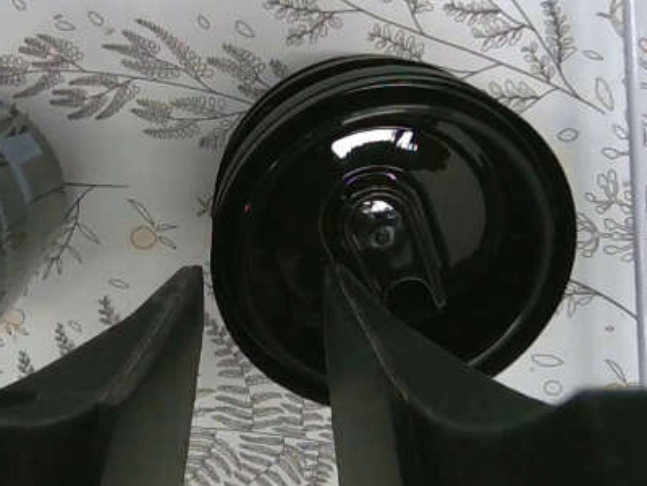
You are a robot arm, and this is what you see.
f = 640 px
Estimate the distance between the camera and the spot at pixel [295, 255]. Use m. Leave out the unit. 0.168
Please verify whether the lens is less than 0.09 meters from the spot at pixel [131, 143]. no
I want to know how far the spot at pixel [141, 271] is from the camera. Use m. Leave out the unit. 0.217
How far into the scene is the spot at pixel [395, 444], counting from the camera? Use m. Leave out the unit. 0.068
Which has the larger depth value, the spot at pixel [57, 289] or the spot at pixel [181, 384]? spot at pixel [57, 289]
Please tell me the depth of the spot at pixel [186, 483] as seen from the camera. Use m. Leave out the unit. 0.242
